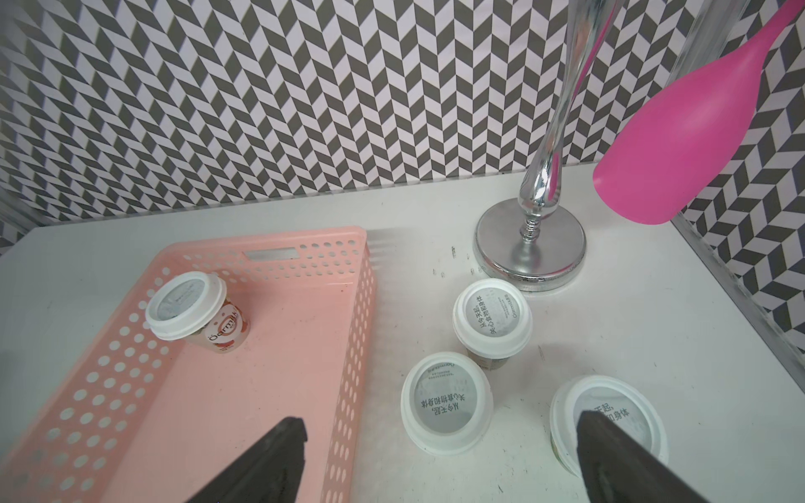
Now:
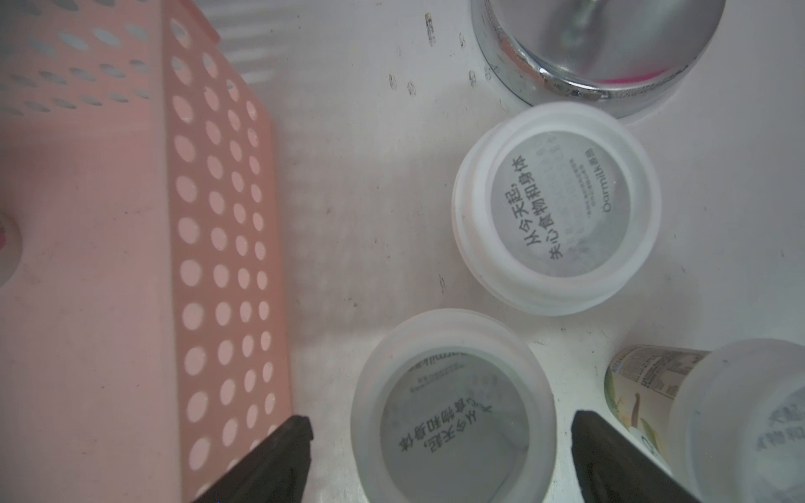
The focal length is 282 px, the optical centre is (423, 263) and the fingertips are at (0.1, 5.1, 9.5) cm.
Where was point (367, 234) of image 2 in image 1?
[413, 338]
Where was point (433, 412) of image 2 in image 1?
[438, 395]
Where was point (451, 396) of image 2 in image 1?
[446, 391]
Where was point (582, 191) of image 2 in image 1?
[503, 309]
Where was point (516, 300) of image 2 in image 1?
[476, 350]
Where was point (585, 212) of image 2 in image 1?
[505, 316]
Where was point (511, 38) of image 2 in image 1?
[488, 256]
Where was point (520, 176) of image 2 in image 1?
[479, 303]
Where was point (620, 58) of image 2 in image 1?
[550, 265]
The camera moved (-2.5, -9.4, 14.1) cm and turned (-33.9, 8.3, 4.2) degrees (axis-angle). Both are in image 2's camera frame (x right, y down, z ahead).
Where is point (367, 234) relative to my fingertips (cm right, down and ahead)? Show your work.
Same point in image 1: (413, 338)
Lens distortion: small, but non-square pixels can throw off triangulation
Depth by eye ~ 17.4 cm
Right of the camera = (x - centre x) * depth / focal length = (367 - 423) * 17.4 / 282 = -3.5 cm
Down from the camera = (y - centre y) * depth / focal length = (234 - 263) * 17.4 / 282 = -1.8 cm
Offset = (right, down, depth) - fingertips = (-3.5, -1.8, 17.4) - (0.1, 5.1, 9.5) = (-3.6, -6.9, 7.9) cm
Between the fingers? no
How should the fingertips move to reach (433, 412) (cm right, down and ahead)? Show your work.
Same point in image 1: (438, 395)
Lens distortion: small
Corrected for the turn = (438, 395) rotated by (33.9, -8.3, -4.2) degrees = (399, 219)
Shift in y = 219 - 412 = -193 px
Pixels from centre = 219 - 263 = -44 px
Depth = (focal length * move down - pixels from centre * move ahead) / shift = (282 * (-9.4) - (-44) * 14.1) / (-193) = (-2650.8 - (-620.4)) / (-193) = -2030.4 / (-193) = 10.5 cm
Right of the camera ~ 0.4 cm
Down from the camera ~ 5.2 cm
Offset = (right, down, depth) - fingertips = (0.4, 5.2, 10.5) - (0.1, 5.1, 9.5) = (0.3, 0.1, 1.0) cm
Between the fingers? maybe
